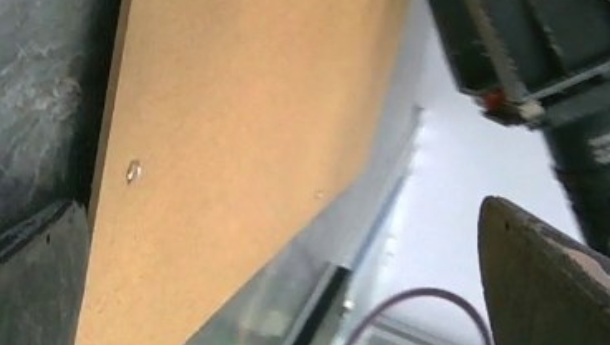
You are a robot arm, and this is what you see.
[request] Is the point at x=203, y=85 located more distant from the camera compared to the point at x=337, y=261? Return a boolean.
[reply] False
[request] Is the point at x=30, y=128 located more distant from the camera compared to the point at x=206, y=274? Return a boolean.
[reply] False
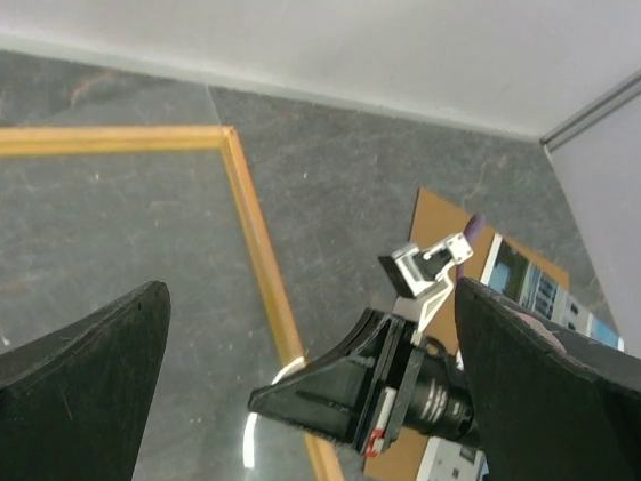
[request] Is the point at x=210, y=134 located more distant from the camera compared to the point at x=621, y=371? Return a boolean.
[reply] True
[request] Is the point at x=267, y=346 located more distant from the camera compared to the point at x=81, y=341? Return a boolean.
[reply] True
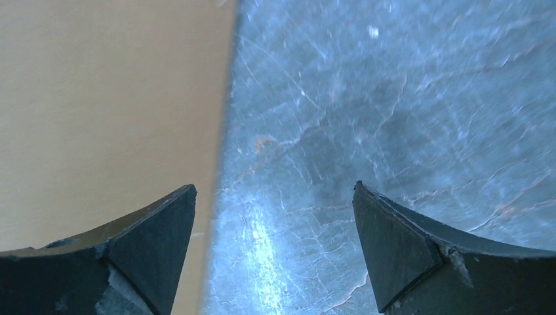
[request] Is the point at x=171, y=230 located more distant from the camera compared to the point at x=187, y=75? Return a boolean.
[reply] False
[request] Is the point at x=117, y=60 located more distant from the camera compared to the point at x=284, y=235? Return a boolean.
[reply] True
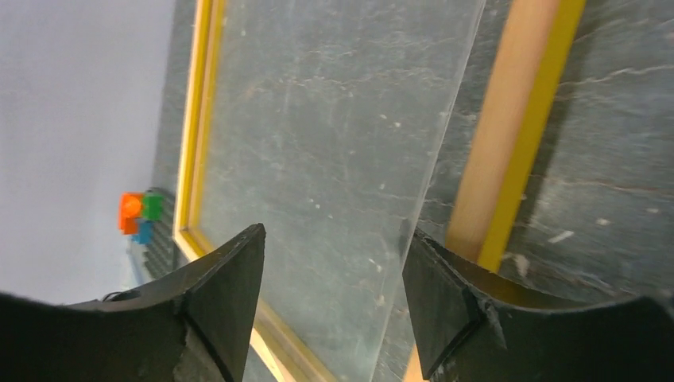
[request] Is the point at x=302, y=321 located more distant from the camera compared to the point at x=511, y=98? Return a boolean.
[reply] True
[request] Is the point at x=236, y=161 located more distant from the camera compared to the point at x=613, y=64? Return a boolean.
[reply] True
